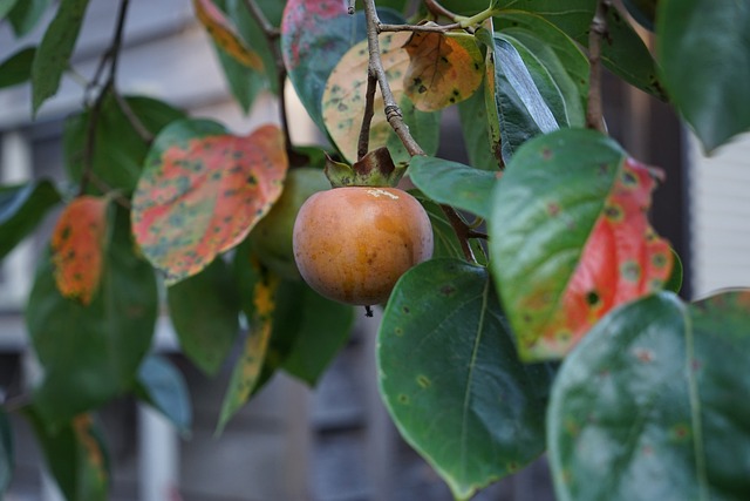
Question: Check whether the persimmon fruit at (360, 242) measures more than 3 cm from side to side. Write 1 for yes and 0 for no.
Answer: 1

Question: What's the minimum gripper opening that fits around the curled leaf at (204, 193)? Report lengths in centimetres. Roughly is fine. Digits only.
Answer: 7

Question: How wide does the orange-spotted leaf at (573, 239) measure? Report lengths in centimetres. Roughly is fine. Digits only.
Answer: 8

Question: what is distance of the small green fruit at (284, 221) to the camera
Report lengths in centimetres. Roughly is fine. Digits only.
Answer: 82

